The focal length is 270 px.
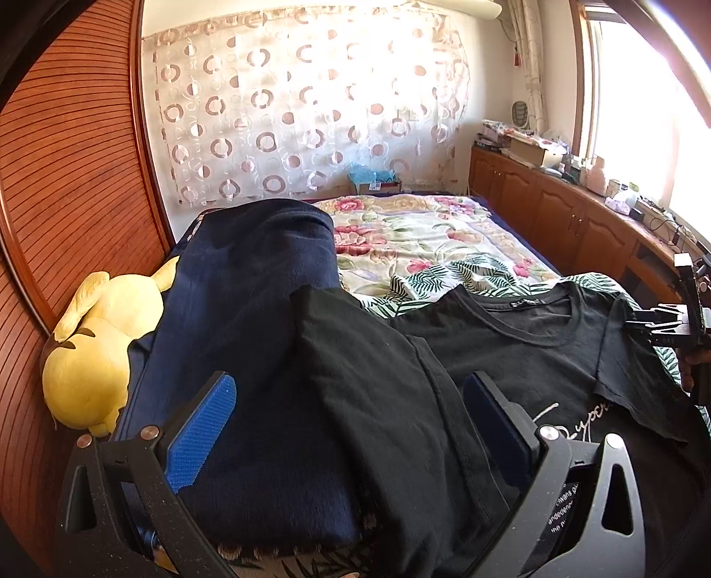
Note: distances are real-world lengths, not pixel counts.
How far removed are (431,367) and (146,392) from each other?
0.215m

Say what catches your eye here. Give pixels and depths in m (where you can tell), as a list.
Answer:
- navy garment [257, 311]: 0.187 m
- wooden panel [66, 200]
- black T-shirt [510, 356]: 0.226 m

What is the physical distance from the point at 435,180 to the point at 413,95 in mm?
665

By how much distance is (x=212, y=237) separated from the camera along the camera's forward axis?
0.242 meters

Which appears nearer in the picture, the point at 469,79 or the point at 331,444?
the point at 331,444

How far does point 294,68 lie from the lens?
1.236m

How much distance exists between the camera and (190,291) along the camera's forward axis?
19.9 cm

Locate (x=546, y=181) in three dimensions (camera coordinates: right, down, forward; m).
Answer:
(1.134, -0.675, 1.172)

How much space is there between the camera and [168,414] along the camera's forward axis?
133mm

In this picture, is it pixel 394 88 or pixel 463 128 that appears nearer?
pixel 394 88

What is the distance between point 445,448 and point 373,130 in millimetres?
1895

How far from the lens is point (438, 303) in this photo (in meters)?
0.286

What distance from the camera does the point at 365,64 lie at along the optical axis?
4.202 ft

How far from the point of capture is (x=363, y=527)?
101 mm

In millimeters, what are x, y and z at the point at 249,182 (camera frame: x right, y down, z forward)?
(-679, -796, 1667)

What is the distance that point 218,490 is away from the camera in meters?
0.111

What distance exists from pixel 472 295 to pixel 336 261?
0.557ft

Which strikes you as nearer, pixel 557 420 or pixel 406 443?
pixel 406 443
